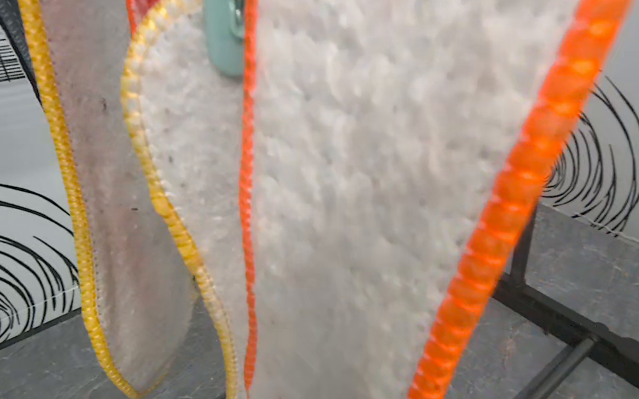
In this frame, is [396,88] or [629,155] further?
[629,155]

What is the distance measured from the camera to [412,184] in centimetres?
6.6

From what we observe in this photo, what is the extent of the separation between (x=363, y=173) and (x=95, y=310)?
17.1cm

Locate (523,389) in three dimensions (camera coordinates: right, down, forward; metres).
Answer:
(0.198, 0.172, 0.388)

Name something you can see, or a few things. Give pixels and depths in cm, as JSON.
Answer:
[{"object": "orange-rimmed insole", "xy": [375, 136], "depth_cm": 7.0}]

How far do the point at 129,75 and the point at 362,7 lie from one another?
69 millimetres

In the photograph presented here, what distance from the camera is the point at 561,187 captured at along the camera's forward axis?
2.198 ft

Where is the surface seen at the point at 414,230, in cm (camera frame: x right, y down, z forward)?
(1.6, 0.5, 6.7)

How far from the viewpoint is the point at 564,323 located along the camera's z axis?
1.387 ft

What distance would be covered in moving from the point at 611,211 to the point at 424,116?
2.251 ft

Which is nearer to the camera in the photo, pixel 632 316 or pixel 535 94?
pixel 535 94

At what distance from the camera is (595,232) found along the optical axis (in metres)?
0.558

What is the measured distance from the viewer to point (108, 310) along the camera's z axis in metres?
0.203

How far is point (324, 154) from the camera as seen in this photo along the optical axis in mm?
80

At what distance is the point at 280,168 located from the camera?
0.091 m

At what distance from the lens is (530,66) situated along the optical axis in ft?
0.166

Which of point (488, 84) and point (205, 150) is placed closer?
point (488, 84)

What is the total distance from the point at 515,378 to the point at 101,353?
0.365 m
